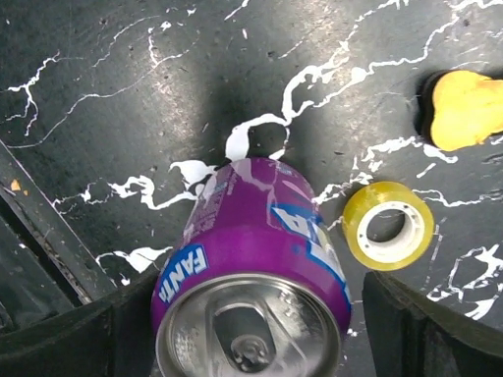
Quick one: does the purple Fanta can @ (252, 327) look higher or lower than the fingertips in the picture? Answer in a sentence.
In the picture, the purple Fanta can @ (252, 327) appears lower than the fingertips.
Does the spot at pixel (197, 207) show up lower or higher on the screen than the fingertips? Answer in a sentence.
The spot at pixel (197, 207) is higher in the photo.
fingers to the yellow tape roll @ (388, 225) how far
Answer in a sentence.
The yellow tape roll @ (388, 225) sits 0.099 metres from the gripper's fingertips.
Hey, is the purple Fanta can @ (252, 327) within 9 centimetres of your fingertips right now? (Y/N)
Y
